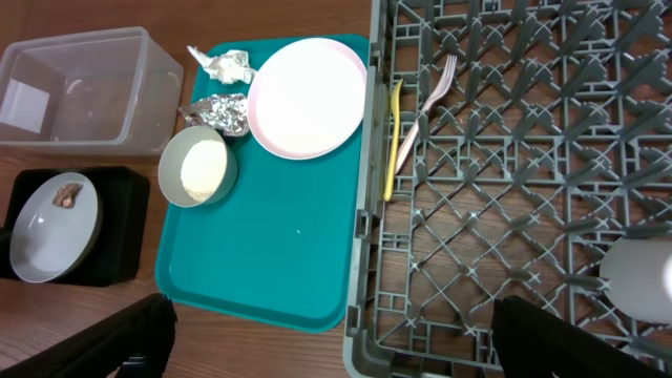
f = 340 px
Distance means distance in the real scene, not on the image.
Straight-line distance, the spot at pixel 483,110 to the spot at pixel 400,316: 27 centimeters.
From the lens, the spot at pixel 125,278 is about 52 centimeters away.
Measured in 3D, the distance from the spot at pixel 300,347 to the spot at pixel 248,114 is 33 centimeters.
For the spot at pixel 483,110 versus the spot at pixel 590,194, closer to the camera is the spot at pixel 590,194.
